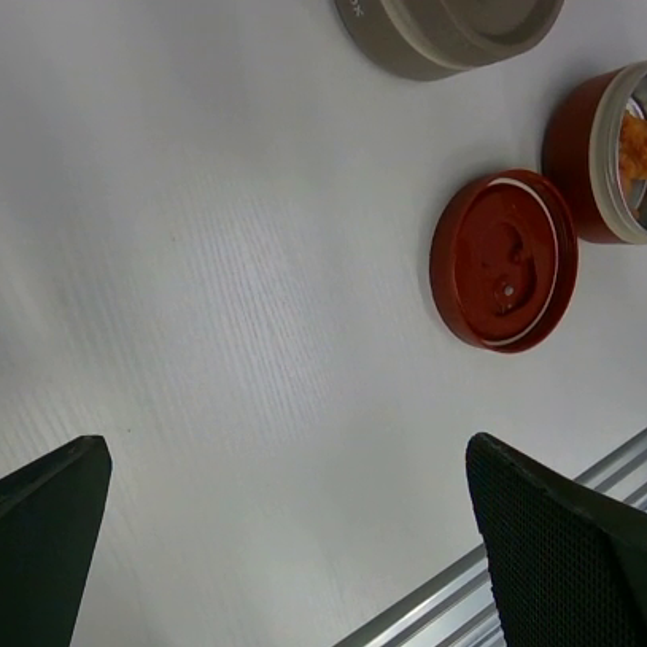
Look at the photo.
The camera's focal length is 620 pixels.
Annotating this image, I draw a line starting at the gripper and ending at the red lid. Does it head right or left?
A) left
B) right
B
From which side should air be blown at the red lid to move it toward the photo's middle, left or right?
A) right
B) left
A
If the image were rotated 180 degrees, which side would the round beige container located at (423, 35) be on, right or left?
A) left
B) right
A
